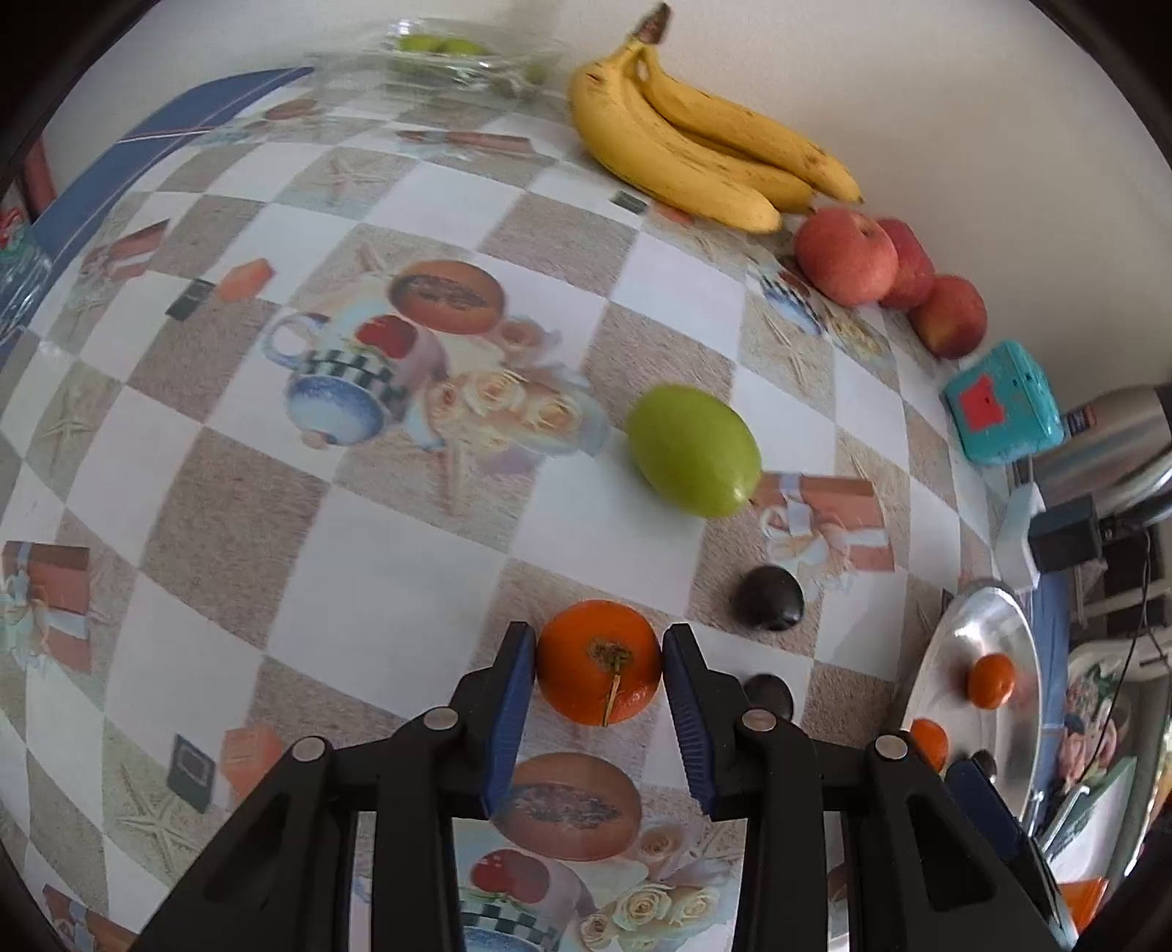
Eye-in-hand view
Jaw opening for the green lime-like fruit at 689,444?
About 5 cm, judging by the image.
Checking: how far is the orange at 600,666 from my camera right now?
Depth: 11 cm.
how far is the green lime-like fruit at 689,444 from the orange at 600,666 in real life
Roughly 7 cm in a straight line.
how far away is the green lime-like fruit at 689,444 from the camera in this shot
14 cm, roughly.
